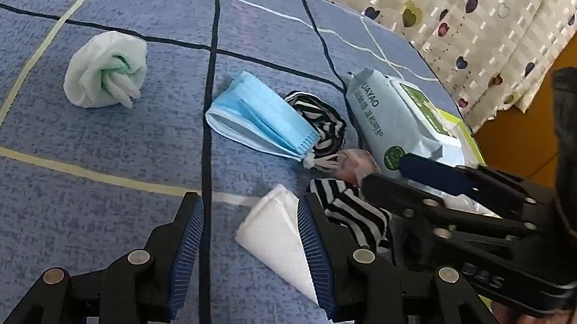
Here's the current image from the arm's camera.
(1) is the blue face mask at (248, 113) thinner than 0.9 inches across
(Y/N)
Solution: N.
(2) Calculate the distance from the white cloth at (107, 70) to the blue face mask at (248, 113). I need it in inches. Roughly is fine.
Solution: A straight line from the white cloth at (107, 70) to the blue face mask at (248, 113) would be 4 inches long.
(3) How long is the blue face mask at (248, 113) in actual size? I need it in inches. Roughly is fine.
Solution: The span of the blue face mask at (248, 113) along its longest direction is 3 inches.
(4) What distance is the blue face mask at (248, 113) from the camera at? I need it in inches. Roughly is fine.
Solution: Along the camera's viewing axis, the blue face mask at (248, 113) is 9 inches out.
